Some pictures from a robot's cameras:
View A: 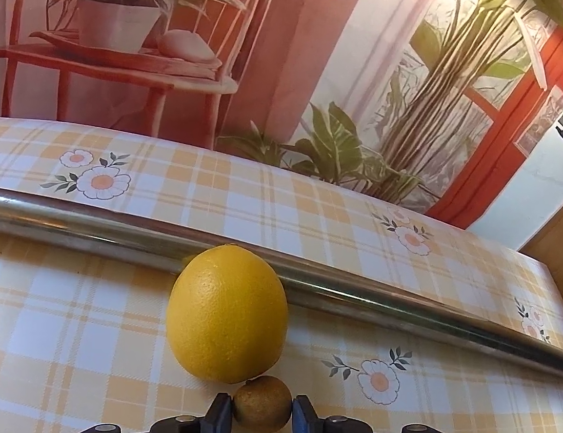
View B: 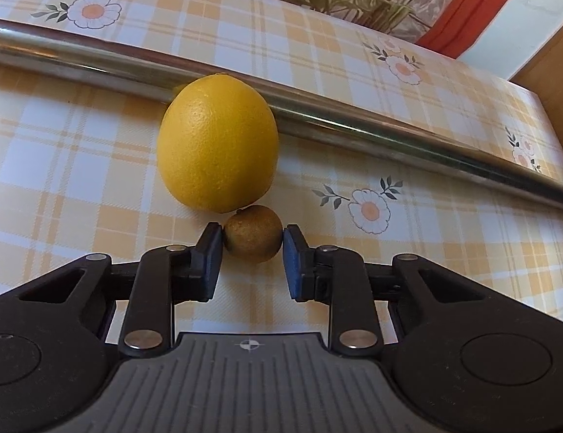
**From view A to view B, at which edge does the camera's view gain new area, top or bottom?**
bottom

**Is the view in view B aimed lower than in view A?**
yes

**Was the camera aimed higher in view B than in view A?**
no

